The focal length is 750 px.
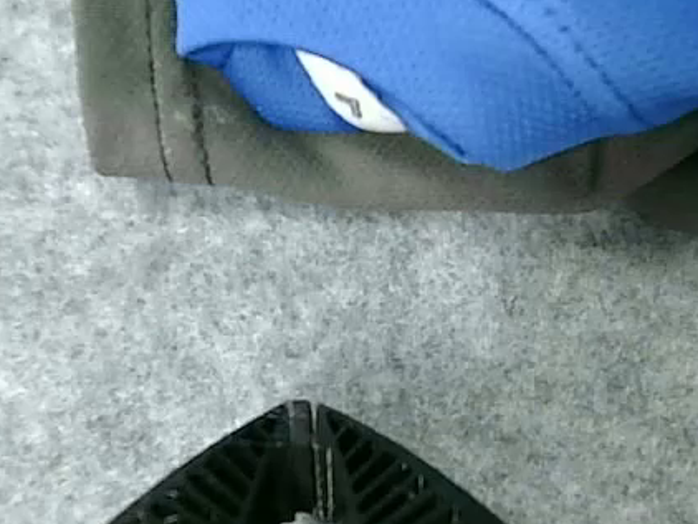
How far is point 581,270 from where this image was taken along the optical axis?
159 mm

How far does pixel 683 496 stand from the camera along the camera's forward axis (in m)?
0.15

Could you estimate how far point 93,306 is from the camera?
0.532 feet

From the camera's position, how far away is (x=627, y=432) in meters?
0.15

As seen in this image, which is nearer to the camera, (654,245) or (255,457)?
(255,457)

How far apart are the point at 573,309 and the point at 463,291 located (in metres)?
0.02

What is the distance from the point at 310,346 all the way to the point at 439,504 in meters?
0.06

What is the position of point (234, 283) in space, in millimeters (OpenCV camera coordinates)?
(-25, 5, 162)

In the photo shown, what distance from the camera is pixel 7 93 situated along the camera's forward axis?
0.17m

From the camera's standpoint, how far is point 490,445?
6.08 inches

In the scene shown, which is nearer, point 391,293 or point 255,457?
point 255,457

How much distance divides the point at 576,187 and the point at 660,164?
1.6 cm

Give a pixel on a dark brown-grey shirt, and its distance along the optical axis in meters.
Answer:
(381, 184), 0.156 meters

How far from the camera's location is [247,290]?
0.16m

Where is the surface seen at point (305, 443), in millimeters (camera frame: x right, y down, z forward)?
(-7, 30, 123)

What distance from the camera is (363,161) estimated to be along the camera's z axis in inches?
6.10

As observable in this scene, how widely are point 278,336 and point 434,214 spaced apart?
4.2 cm
